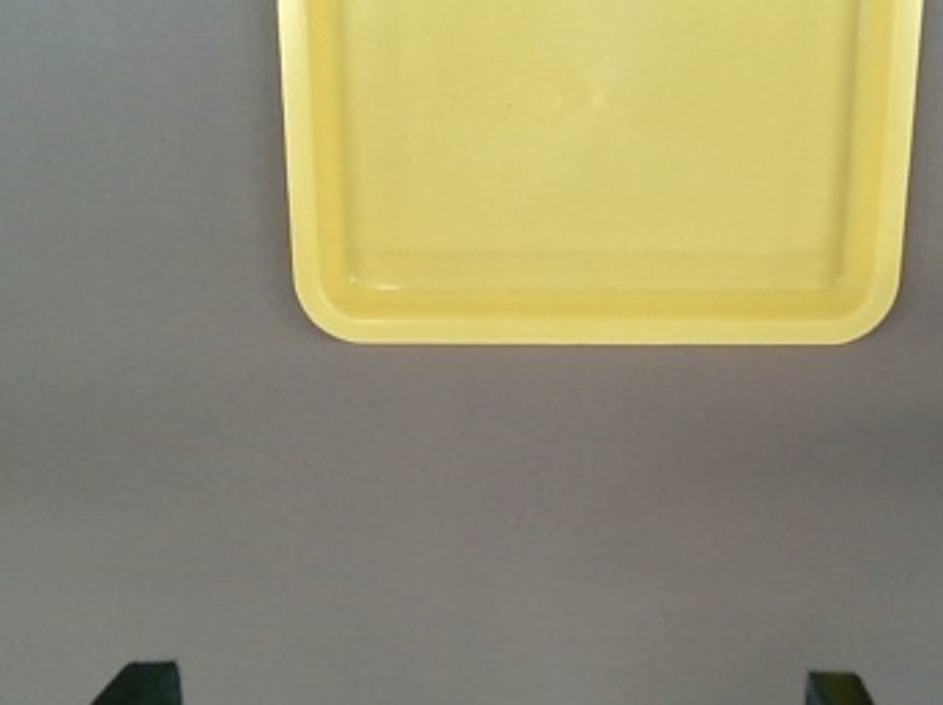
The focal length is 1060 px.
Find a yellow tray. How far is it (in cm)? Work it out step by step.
Position in the image: (599, 75)
Edge pixels: (286, 86), (915, 91)
Span in the image = √((915 - 286)² + (91 - 86)²) = 629 px
Real span ≈ 33.2 cm
Depth = focal length · real span / span in the image = 1060 · 33.2 / 629 = 55.9 cm
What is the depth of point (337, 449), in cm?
63.4
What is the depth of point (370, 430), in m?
0.63
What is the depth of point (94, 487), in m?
0.64
